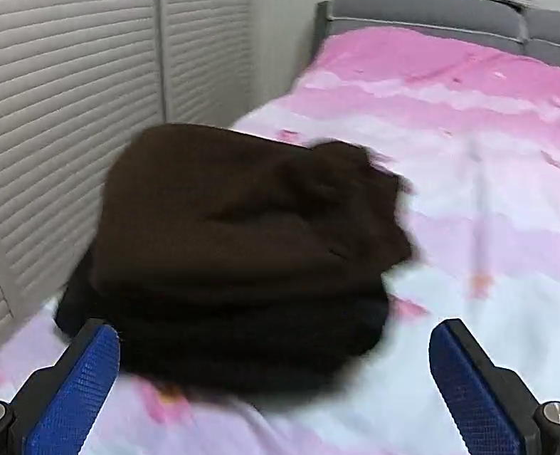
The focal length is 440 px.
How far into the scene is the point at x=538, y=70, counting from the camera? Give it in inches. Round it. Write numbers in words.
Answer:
Forty-nine inches.
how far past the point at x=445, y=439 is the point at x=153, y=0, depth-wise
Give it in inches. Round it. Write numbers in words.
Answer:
Thirty-nine inches.
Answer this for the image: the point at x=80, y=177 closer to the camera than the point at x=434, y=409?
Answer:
No.
